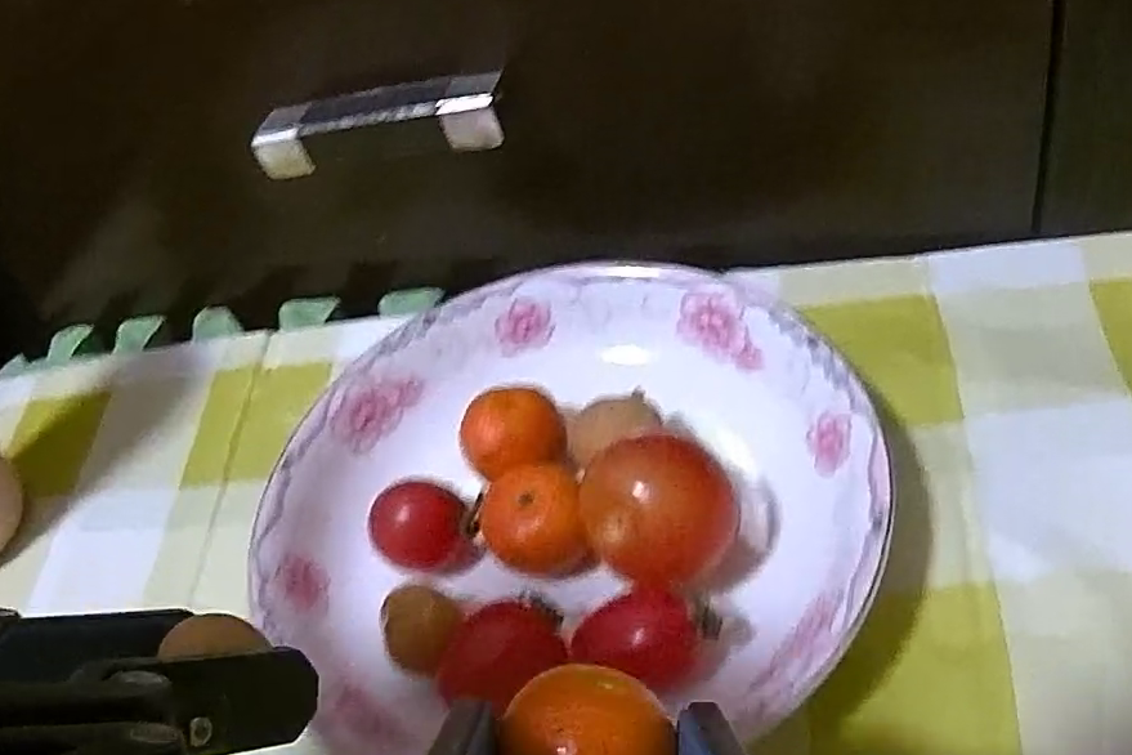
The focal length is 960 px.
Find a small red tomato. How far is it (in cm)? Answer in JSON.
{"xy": [414, 522], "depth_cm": 26.9}
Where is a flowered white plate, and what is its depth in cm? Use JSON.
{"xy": [720, 360], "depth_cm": 29.3}
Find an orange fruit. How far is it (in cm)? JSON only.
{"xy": [585, 744], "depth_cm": 13.3}
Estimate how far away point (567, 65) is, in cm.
28.7
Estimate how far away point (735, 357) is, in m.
0.290
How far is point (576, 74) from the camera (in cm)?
28.9
